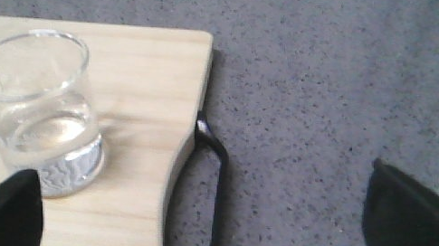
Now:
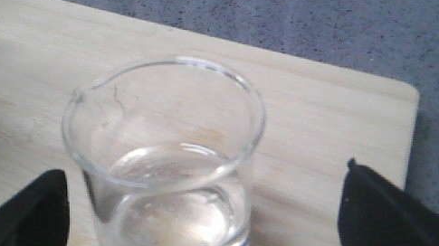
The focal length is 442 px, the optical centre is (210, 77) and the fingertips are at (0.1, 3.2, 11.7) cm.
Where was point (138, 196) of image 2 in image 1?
[26, 126]
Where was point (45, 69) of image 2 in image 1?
out of view
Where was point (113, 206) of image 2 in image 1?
[10, 131]
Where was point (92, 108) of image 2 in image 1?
out of view
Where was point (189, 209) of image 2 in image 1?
[58, 128]
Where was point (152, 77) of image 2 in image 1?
[13, 49]
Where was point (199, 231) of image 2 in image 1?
[66, 137]
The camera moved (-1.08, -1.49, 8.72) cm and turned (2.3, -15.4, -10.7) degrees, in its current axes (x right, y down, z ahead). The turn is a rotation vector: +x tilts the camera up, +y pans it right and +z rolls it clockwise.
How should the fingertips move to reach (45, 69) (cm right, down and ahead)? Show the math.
In image 1: out of view, so can't triangulate
Estimated depth ≈ 22.7 cm
Right of the camera = (x - centre x) · depth / focal length = (45 - 210) · 22.7 / 442 = -8.5 cm
Down from the camera = (y - centre y) · depth / focal length = (69 - 77) · 22.7 / 442 = -0.4 cm
From the fingertips = (right, down, depth) - fingertips = (-8.5, -0.4, 22.7) - (0.1, 3.2, 11.7) = (-8.6, -3.6, 11.0) cm
Would closing now pinch that exact spot? no
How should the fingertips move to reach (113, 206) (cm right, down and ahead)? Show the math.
In image 1: (10, 131)
Lens distortion: small
Without the rotation = (10, 131) rotated by (-2.3, 15.4, 10.7) degrees = (132, 119)
Shift in y = 119 - 206 = -87 px
Pixels from centre = 119 - 77 = 42 px
Depth = (focal length · move down - pixels from centre · move ahead) / shift = (442 · (-1.49) - 42 · 8.72) / (-87) = (-658.58 - 366.24) / (-87) = -1024.82 / (-87) = 11.8 cm
Right of the camera = (x - centre x) · depth / focal length = (113 - 210) · 11.8 / 442 = -2.6 cm
Down from the camera = (y - centre y) · depth / focal length = (206 - 77) · 11.8 / 442 = 3.4 cm
From the fingertips = (right, down, depth) - fingertips = (-2.6, 3.4, 11.8) - (0.1, 3.2, 11.7) = (-2.7, 0.2, 0.1) cm
Would closing now pinch that exact spot? maybe
